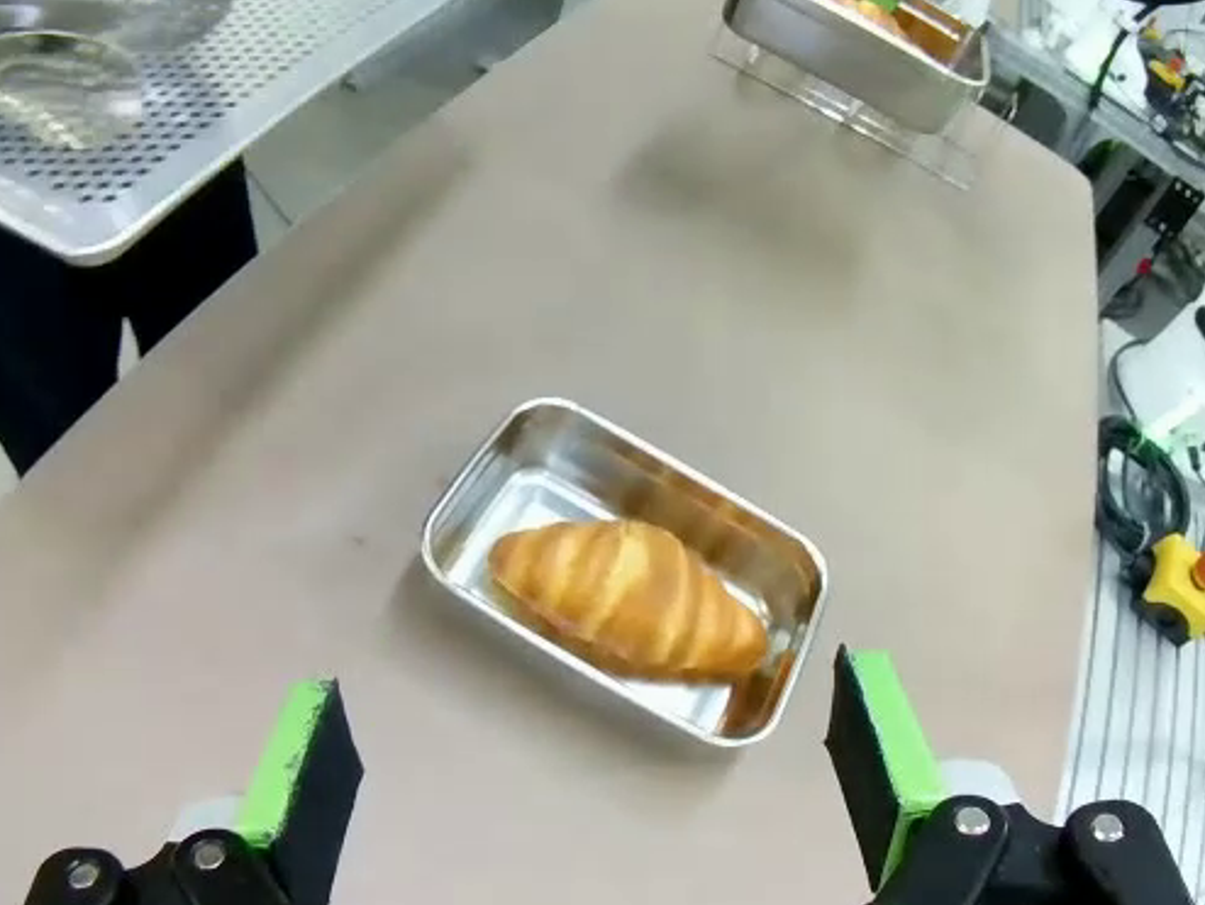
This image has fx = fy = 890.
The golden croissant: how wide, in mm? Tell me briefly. Maybe 73 millimeters.
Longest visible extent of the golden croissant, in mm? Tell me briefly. Probably 136 millimeters.
